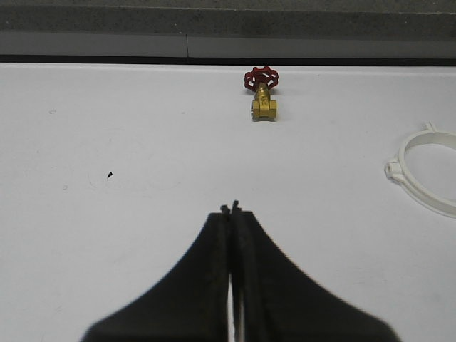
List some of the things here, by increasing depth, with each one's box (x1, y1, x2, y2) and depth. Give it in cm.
1. white plastic ring: [385, 123, 456, 218]; 42.3 cm
2. brass valve with red handle: [244, 66, 279, 121]; 50.6 cm

